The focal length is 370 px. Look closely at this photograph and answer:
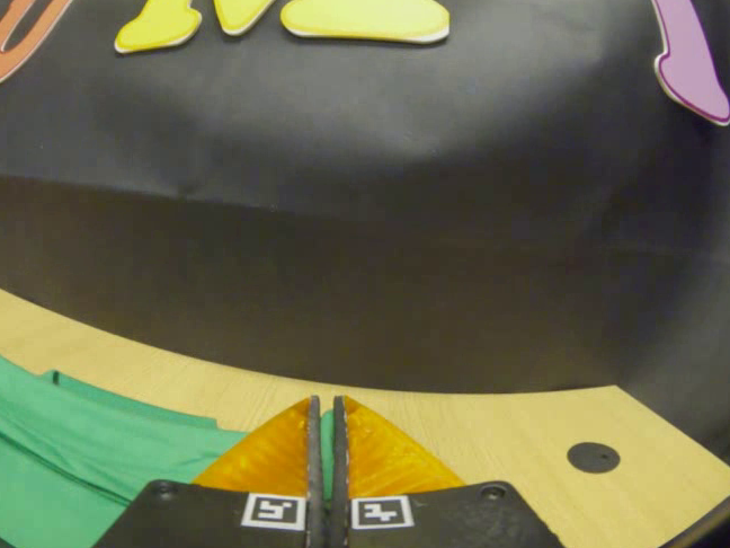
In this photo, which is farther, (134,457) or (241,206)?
(241,206)

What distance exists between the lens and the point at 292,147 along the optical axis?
0.821 feet

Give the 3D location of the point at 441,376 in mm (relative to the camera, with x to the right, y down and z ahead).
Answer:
(74, 112, 332)

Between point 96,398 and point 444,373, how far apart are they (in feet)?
1.030

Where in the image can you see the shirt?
[17,457]

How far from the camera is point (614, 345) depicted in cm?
31.8

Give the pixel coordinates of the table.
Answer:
[513, 449]

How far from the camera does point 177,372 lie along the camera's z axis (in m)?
0.306

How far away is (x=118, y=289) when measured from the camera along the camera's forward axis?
11.79 inches

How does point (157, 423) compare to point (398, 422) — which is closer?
point (157, 423)

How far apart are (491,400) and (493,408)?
1.7 centimetres

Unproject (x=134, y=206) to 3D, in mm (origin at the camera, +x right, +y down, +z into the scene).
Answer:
(-201, -63, 265)

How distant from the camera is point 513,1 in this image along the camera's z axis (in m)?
0.214

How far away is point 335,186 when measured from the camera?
0.257 meters

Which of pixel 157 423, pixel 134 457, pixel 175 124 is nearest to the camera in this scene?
pixel 134 457

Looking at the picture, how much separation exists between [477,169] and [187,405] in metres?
0.318

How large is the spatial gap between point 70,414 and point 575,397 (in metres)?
0.479

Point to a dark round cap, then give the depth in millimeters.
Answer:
(593, 457), 229 millimeters

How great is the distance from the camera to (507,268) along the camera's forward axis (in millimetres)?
281

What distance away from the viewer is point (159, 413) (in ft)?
0.774
